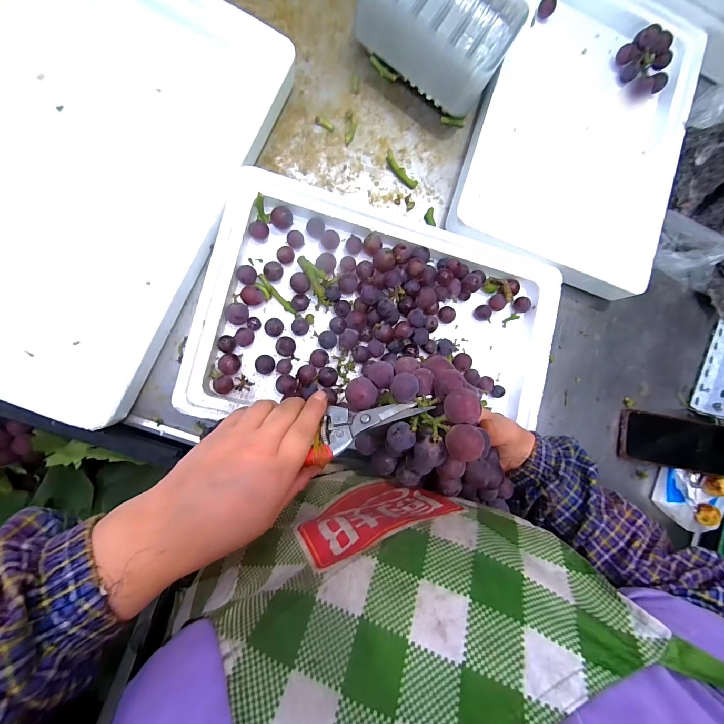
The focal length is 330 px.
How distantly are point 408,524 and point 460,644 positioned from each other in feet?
0.234

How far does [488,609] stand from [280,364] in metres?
0.312

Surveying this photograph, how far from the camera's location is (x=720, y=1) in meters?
0.464

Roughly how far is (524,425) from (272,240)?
1.339 ft

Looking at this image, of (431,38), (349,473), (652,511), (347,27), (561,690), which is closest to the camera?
(561,690)

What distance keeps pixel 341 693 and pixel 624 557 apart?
300 millimetres

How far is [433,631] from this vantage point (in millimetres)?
184

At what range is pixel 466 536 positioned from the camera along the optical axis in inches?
8.92

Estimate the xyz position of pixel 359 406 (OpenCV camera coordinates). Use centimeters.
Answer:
(-0.2, 3.8, 27.9)

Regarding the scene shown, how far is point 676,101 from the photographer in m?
0.493

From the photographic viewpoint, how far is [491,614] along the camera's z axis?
0.616 ft

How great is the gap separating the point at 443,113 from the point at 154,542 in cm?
59.4

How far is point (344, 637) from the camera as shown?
0.181 metres

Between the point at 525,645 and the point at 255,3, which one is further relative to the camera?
the point at 255,3

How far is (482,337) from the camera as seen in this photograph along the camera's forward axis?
18.41 inches

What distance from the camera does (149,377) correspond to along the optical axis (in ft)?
1.305

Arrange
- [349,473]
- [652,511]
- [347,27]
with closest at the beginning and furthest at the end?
[349,473]
[347,27]
[652,511]

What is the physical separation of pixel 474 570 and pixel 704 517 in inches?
20.77

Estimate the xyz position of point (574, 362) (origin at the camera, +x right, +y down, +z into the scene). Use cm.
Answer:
(32.4, 0.0, 50.4)

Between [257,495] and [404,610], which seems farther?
[257,495]

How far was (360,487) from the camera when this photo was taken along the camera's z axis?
31.0cm

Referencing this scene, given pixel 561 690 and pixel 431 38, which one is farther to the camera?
pixel 431 38

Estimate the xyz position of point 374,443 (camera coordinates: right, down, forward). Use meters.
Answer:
(0.011, 0.073, 0.293)
